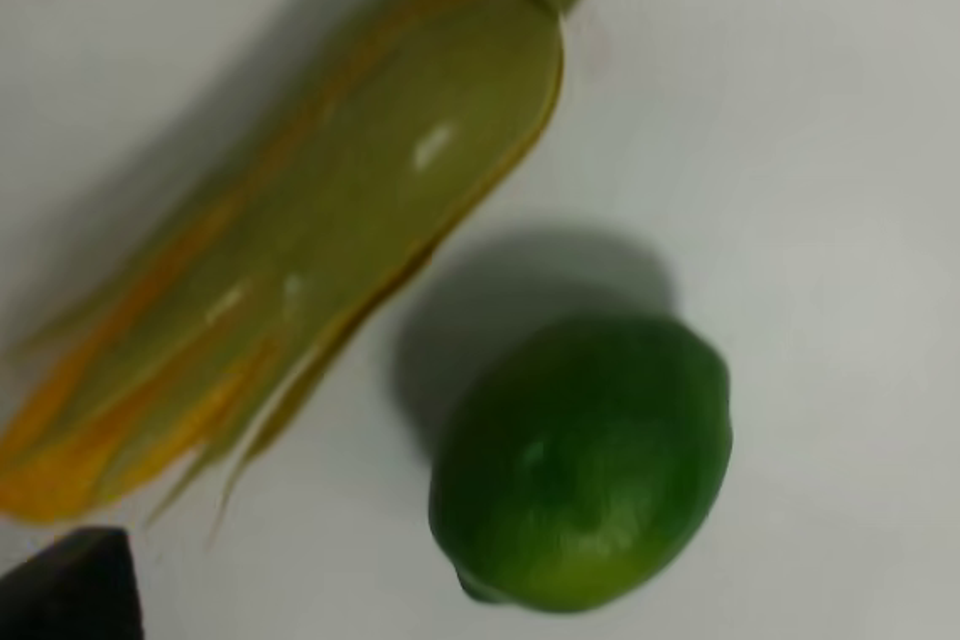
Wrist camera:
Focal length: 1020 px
**To shift the view from the lime toward the corn, should the camera pan left or right?**
Left.

**If the picture were rotated 270 degrees clockwise, would the lime appear below or above the corn?**
Above.

**A horizontal line sweeps down the photo from the top edge. Which of the corn or the lime does it touch first?**
The corn.

